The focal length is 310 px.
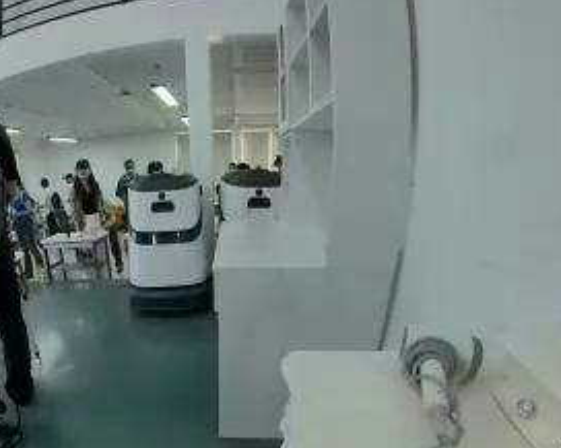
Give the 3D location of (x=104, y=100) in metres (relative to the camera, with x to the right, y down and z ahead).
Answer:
(-2.344, -1.890, 4.016)

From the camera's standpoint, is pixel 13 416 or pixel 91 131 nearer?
pixel 13 416

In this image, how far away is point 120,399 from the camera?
49.65 inches

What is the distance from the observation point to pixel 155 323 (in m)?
2.12

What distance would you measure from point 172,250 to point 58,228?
2.15 metres

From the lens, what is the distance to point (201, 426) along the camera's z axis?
1169 millimetres

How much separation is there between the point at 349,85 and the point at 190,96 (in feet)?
7.77

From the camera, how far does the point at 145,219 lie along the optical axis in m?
2.17

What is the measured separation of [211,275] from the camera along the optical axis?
8.076ft

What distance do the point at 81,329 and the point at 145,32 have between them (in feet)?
9.42

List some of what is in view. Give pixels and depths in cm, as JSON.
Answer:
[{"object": "white wheeled machine", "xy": [166, 238], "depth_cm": 220.9}]

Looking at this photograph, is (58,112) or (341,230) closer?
(341,230)

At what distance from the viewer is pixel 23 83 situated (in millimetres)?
3071

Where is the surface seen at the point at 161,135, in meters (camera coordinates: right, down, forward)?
(-1.578, -1.298, 4.236)

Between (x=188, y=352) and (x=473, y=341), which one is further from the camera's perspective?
(x=188, y=352)

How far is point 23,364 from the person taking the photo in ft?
3.57

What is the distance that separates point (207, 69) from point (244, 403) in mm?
2903

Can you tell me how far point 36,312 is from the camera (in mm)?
2161
